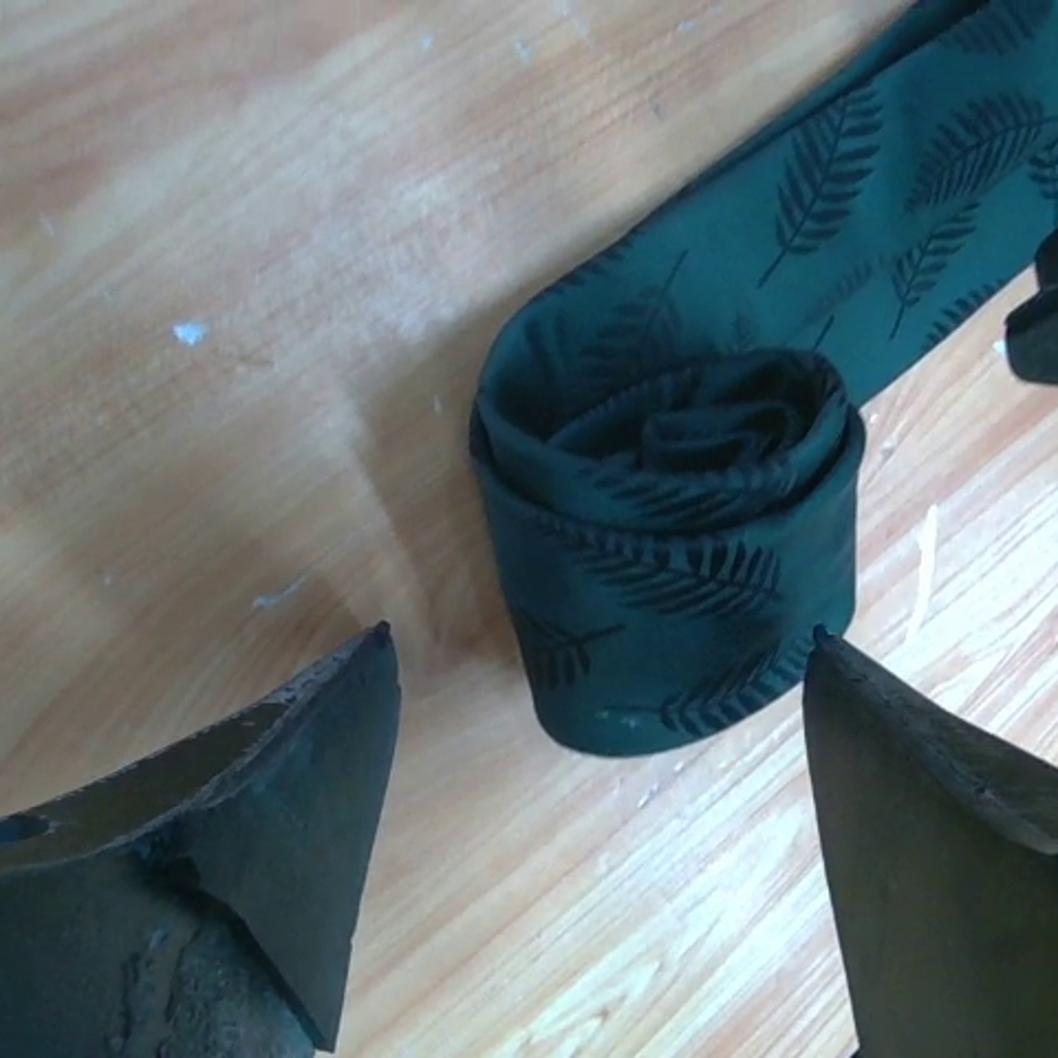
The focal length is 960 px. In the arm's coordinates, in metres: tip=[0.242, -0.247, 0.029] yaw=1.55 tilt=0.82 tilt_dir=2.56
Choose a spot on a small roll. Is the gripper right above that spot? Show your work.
Small roll: at (675, 541)
Going straight down, the gripper lands at: (601, 649)
Gap right in the picture ~ 0.001 m
Gap up in the picture ~ 0.021 m
Picture right, in the arm's axes = (cos(yaw), sin(yaw)) = (cos(1.55), sin(1.55)) = (0.021, 1.000)
Picture up, in the arm's axes = (-sin(yaw), cos(yaw)) = (-1.000, 0.021)
Move = gap right * picture right + gap up * picture up = 0.001 * (0.021, 1.000) + 0.021 * (-1.000, 0.021) = (-0.021, 0.001) m
Target = tip + move = (0.242, -0.247) + (-0.021, 0.001) = (0.221, -0.246) m
Distance to move = sqrt((-0.021)**2 + 0.001**2) = 0.021 m
Lined up (within 0.02 m)? 0.021 >= 0.02, so no
